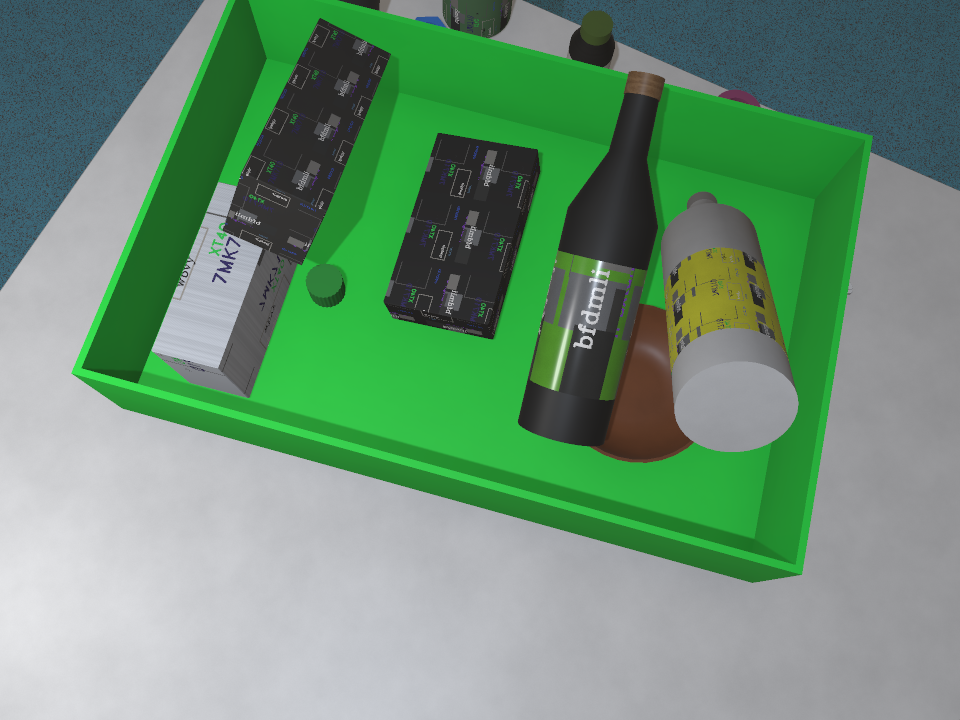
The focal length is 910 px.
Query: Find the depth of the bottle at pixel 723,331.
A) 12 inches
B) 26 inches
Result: B)
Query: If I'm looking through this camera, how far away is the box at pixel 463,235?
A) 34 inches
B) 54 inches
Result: A)
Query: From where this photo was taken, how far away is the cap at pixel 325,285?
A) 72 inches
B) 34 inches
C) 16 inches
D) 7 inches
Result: B)
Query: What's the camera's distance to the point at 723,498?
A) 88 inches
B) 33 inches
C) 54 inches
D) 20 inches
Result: B)
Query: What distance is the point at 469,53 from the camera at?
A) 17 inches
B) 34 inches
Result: B)
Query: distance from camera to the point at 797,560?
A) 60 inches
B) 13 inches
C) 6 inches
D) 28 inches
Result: D)
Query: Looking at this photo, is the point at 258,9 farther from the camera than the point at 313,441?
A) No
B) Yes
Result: B)
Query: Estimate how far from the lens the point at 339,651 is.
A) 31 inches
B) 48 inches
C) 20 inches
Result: A)
